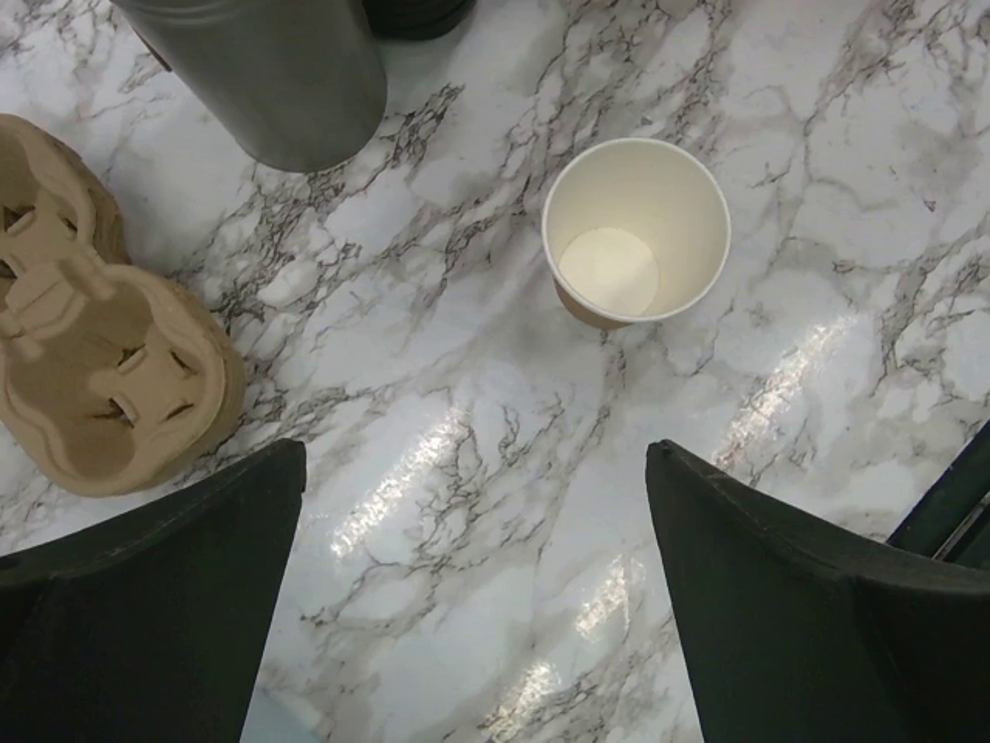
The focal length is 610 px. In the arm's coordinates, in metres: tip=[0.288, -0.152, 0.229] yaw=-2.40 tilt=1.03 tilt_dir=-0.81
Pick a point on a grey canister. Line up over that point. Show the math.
Grey canister: pixel (286, 70)
Where the gripper would land: (498, 466)
Offset right in the picture ≈ -0.100 m
Offset up in the picture ≈ 0.190 m
Picture right, in the arm's axes = (cos(yaw), sin(yaw)) = (cos(-2.40), sin(-2.40)) = (-0.737, -0.675)
Picture up, in the arm's axes = (-sin(yaw), cos(yaw)) = (0.675, -0.737)
Move = offset right × picture right + offset up × picture up = -0.100 × (-0.737, -0.675) + 0.190 × (0.675, -0.737) = (0.202, -0.073) m
New position = tip + move = (0.288, -0.152) + (0.202, -0.073) = (0.490, -0.225) m
Length of the move = √(0.202² + (-0.073)²) = 0.215 m
Lined up before the move (within 0.02 m)? 0.215 ≥ 0.02, so no
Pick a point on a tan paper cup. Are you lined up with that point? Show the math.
Tan paper cup: pixel (638, 231)
Where the gripper would land: (498, 466)
Offset right in the picture ≈ 0.085 m
Offset up in the picture ≈ 0.140 m
Picture right, in the arm's axes = (cos(yaw), sin(yaw)) = (cos(-2.40), sin(-2.40)) = (-0.737, -0.675)
Picture up, in the arm's axes = (-sin(yaw), cos(yaw)) = (0.675, -0.737)
Move = offset right × picture right + offset up × picture up = 0.085 × (-0.737, -0.675) + 0.140 × (0.675, -0.737) = (0.032, -0.161) m
New position = tip + move = (0.288, -0.152) + (0.032, -0.161) = (0.320, -0.313) m
Length of the move = √(0.032² + (-0.161)²) = 0.164 m
Lined up (within 0.02 m)? 0.164 ≥ 0.02, so no
